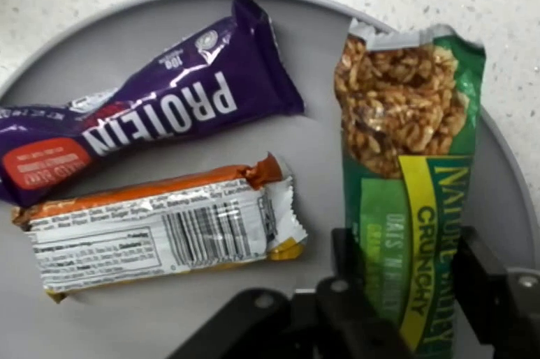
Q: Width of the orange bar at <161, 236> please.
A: 3.9 cm
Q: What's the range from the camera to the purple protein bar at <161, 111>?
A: 19.2 cm
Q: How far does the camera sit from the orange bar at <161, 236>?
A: 20.7 cm
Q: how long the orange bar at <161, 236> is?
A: 11.1 cm
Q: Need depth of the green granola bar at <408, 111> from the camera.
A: 14.2 cm
